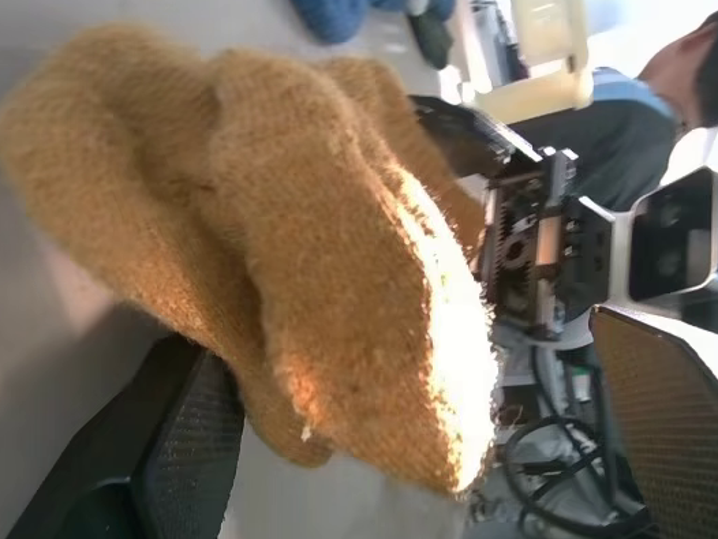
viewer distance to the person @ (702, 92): 91.8 cm
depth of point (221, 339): 7.5 cm
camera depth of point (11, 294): 7.8 cm
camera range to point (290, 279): 6.8 cm
